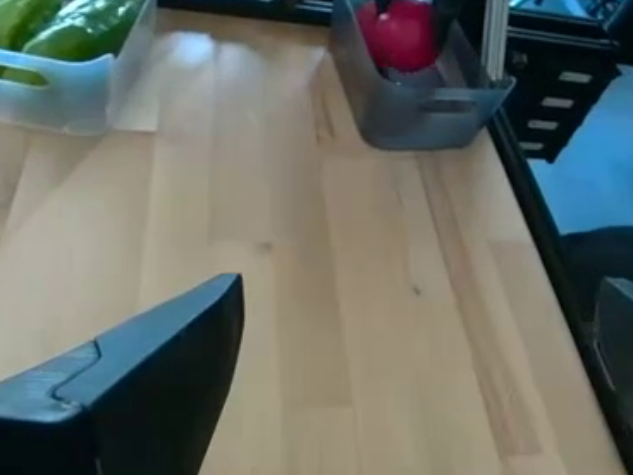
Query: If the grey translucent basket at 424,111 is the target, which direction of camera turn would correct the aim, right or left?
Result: right
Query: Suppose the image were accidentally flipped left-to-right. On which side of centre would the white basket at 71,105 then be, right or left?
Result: right
